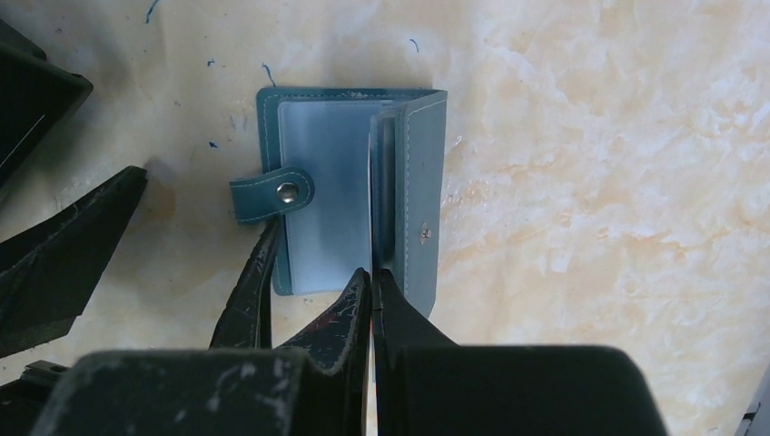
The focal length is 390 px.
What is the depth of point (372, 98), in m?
0.18
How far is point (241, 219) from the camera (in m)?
0.19
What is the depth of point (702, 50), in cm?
20.6
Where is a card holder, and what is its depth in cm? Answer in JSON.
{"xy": [351, 141], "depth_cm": 18.1}
